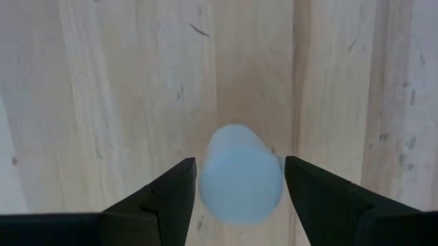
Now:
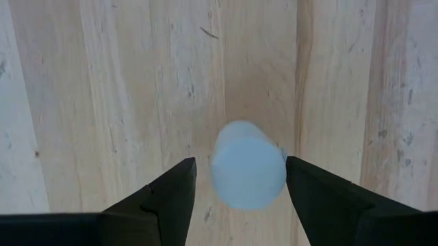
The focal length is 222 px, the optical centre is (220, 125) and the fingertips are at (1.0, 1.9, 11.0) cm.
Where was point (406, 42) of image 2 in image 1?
[409, 38]
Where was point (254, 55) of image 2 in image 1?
[248, 54]
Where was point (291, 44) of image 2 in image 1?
[287, 44]
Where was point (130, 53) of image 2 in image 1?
[114, 53]
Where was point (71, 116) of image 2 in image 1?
[51, 122]
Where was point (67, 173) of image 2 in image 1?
[48, 181]
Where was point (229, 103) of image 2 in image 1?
[222, 105]
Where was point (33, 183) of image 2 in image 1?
[11, 192]
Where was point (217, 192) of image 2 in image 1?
[209, 206]
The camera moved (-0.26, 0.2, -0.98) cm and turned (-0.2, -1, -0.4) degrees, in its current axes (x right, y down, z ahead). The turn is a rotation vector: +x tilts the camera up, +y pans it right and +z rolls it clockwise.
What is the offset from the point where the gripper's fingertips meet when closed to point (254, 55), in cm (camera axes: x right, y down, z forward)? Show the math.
Match in image 1: (248, 54)
Lens distortion: small
Without the rotation = (248, 54) rotated by (0.2, 1, 0.4) degrees = (252, 53)
Parallax in x = 252 - 254 = -2 px, too small to triangulate
Depth by eye ≈ 14.2 cm
Right of the camera = (x - centre x) × depth / focal length = (254 - 220) × 14.2 / 222 = 2.2 cm
Down from the camera = (y - centre y) × depth / focal length = (55 - 125) × 14.2 / 222 = -4.5 cm
From the fingertips = (right, down, depth) - fingertips = (2.2, -4.5, 14.2) - (1.0, 1.9, 11.0) = (1.2, -6.4, 3.2) cm
If I closed now, would that point be between the fingertips? no
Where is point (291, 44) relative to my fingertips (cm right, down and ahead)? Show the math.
Match in image 1: (287, 44)
Lens distortion: small
Without the rotation = (287, 44) rotated by (0.2, 1, 0.4) degrees = (292, 43)
Parallax in x = 292 - 291 = 1 px, too small to triangulate
Depth by eye ≈ 14.0 cm
Right of the camera = (x - centre x) × depth / focal length = (291 - 220) × 14.0 / 222 = 4.5 cm
Down from the camera = (y - centre y) × depth / focal length = (44 - 125) × 14.0 / 222 = -5.1 cm
From the fingertips = (right, down, depth) - fingertips = (4.5, -5.1, 14.0) - (1.0, 1.9, 11.0) = (3.5, -7.0, 3.0) cm
If I closed now, would that point be between the fingertips? no
